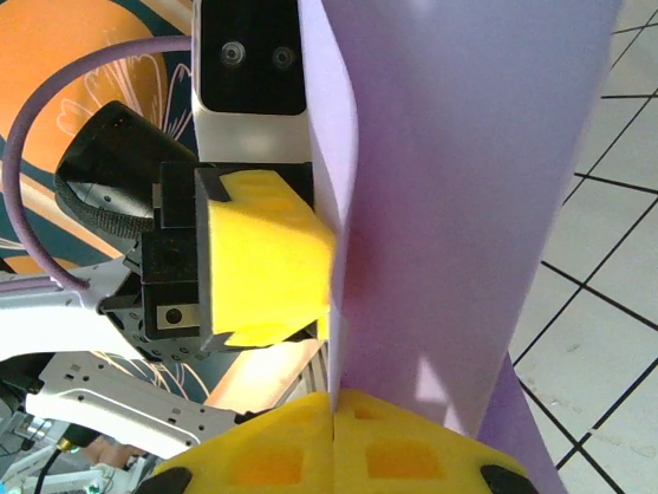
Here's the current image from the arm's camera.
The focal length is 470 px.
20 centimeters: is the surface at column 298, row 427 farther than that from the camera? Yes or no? no
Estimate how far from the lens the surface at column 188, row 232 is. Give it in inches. 6.7
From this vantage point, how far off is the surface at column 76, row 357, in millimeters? 443
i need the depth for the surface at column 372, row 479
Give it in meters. 0.064
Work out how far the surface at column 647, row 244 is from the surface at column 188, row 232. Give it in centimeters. 37.4
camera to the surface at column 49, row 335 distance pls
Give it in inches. 13.0
